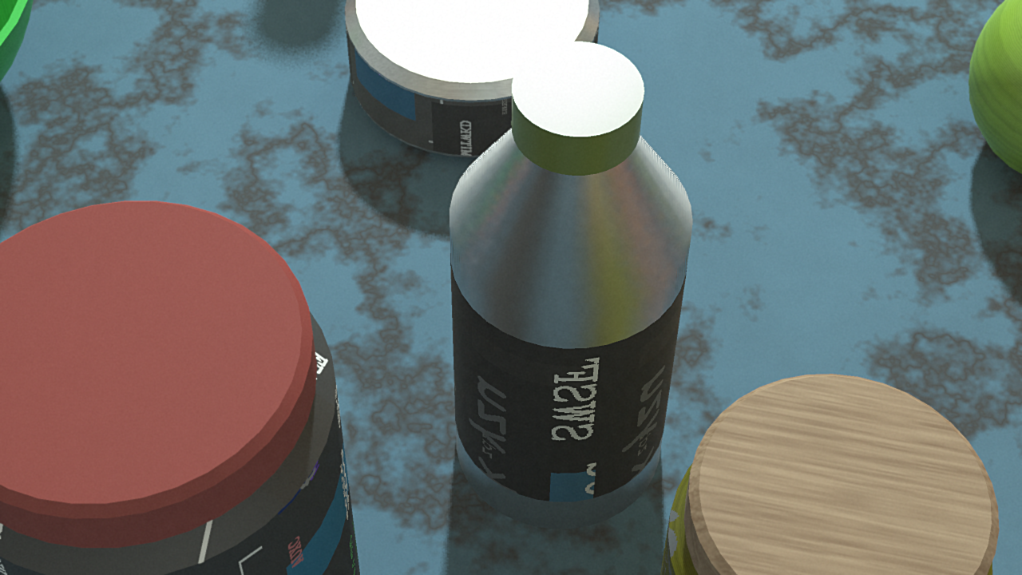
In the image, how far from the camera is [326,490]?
1.175 feet

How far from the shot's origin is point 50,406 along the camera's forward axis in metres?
0.330

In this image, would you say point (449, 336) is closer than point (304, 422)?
No

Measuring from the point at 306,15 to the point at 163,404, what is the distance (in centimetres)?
30.9

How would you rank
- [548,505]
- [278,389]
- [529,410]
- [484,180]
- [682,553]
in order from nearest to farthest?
[278,389] < [682,553] < [484,180] < [529,410] < [548,505]

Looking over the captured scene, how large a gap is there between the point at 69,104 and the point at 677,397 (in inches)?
9.20

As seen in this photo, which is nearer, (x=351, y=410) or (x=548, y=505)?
(x=548, y=505)

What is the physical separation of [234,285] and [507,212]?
0.263ft

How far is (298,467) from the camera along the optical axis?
13.49 inches

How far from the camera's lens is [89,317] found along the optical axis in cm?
34.3

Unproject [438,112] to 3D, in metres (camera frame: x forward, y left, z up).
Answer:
(0.553, 0.023, 0.056)

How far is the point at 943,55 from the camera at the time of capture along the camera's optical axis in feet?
1.985

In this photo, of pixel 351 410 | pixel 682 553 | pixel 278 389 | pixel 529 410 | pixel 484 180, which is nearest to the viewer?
pixel 278 389

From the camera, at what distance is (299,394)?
33.4 centimetres

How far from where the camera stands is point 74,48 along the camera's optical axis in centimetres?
60.4

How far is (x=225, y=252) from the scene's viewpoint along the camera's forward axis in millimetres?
353

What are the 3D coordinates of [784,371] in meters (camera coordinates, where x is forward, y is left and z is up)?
(0.521, -0.083, -0.026)

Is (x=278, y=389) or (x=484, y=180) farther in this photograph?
(x=484, y=180)

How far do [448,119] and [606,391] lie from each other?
0.495 feet

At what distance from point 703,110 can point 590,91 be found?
0.205m

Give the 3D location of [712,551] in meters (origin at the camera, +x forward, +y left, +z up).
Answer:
(0.350, -0.041, -0.054)

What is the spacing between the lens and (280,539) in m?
0.346
